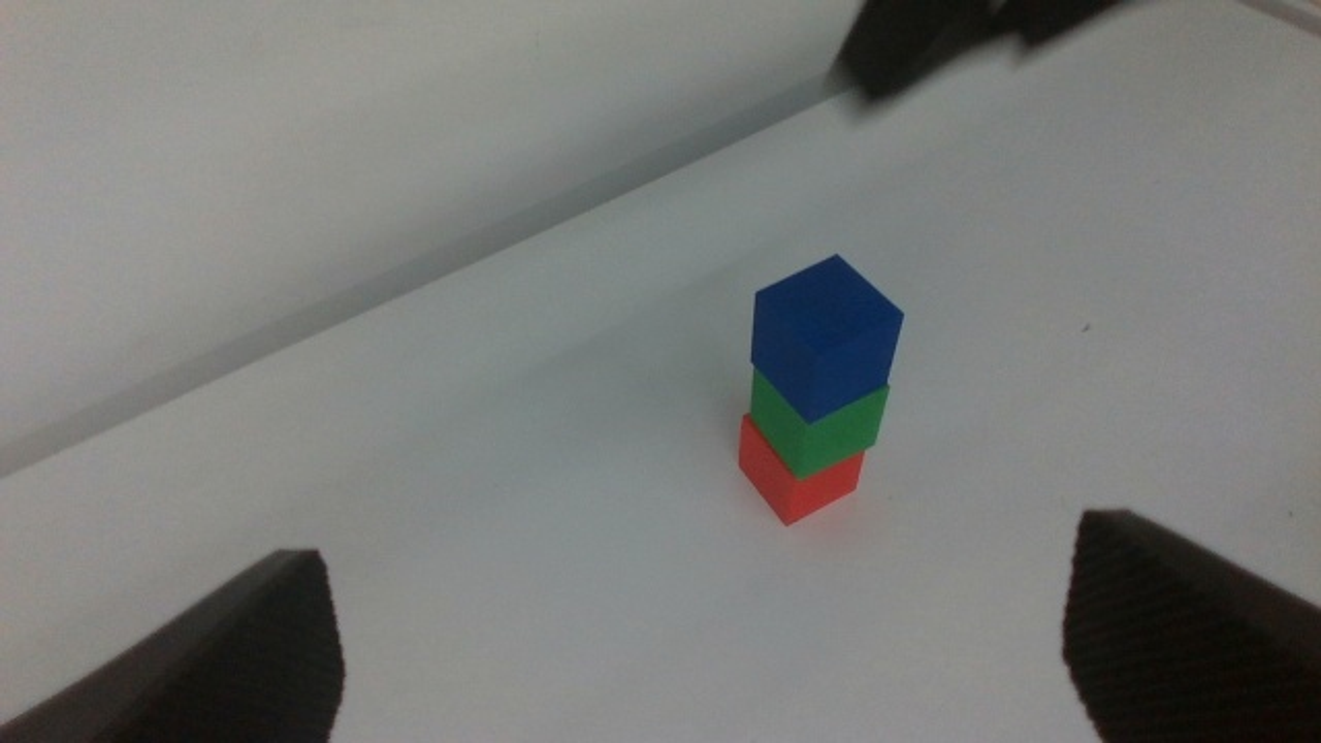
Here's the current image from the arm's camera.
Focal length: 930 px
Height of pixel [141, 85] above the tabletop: 7in
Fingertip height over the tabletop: 14in
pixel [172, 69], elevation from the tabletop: 7in
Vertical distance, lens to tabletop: 18in
